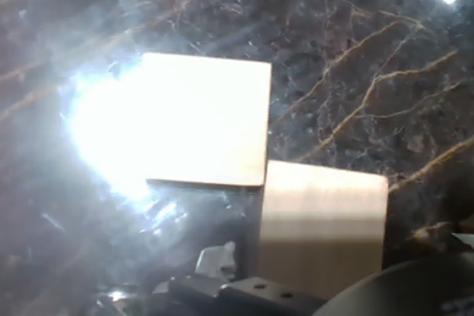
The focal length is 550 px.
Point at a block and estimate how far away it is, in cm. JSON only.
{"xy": [323, 201], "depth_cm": 21.1}
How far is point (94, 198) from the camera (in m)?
0.250
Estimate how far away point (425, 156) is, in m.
0.267
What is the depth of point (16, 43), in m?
0.254
